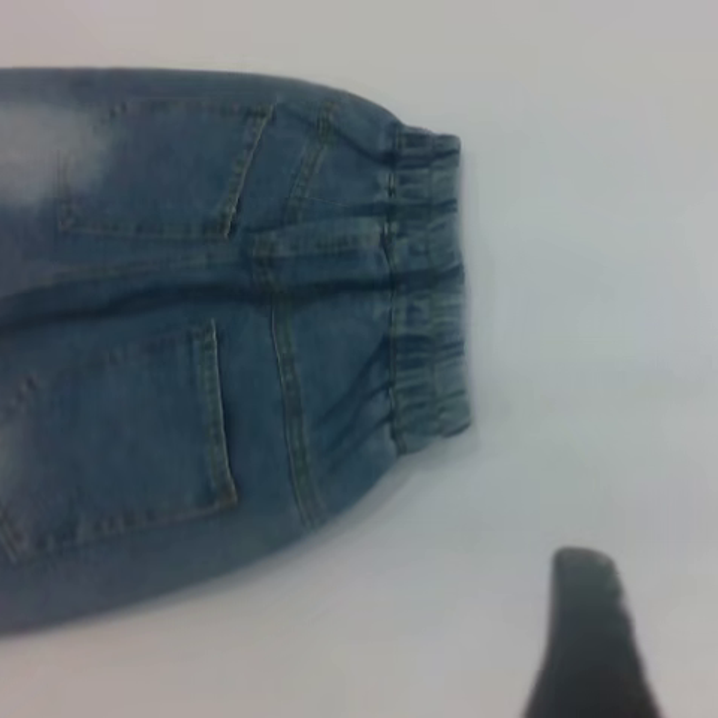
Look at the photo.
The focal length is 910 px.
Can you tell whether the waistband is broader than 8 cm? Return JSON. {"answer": false}
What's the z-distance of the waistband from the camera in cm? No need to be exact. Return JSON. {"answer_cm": 50}
